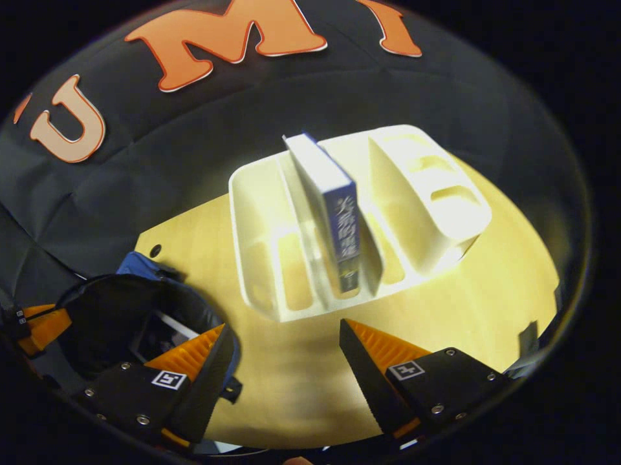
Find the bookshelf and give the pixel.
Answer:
[262,258]

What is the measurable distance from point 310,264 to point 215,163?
382 mm

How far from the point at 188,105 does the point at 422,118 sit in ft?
2.107

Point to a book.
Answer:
(162, 336)

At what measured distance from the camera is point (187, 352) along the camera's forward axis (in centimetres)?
8.5

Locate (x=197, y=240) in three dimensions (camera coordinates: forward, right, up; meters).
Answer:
(0.489, -0.294, -0.023)

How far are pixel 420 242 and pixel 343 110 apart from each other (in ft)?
1.320

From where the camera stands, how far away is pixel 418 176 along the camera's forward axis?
10.48 inches

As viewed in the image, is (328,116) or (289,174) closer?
(289,174)

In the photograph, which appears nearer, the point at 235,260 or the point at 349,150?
the point at 349,150

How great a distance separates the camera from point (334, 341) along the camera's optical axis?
27.8cm

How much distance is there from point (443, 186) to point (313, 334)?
1.029 ft

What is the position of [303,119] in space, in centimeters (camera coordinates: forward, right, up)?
(43.8, -0.6, 31.0)

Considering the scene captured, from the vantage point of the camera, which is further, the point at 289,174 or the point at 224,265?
the point at 224,265

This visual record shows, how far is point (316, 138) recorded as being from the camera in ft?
1.658

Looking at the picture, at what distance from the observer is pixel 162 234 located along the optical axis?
546 mm

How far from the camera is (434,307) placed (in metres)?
0.276

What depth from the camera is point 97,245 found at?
0.428 metres

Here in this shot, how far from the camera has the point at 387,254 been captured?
0.357 metres
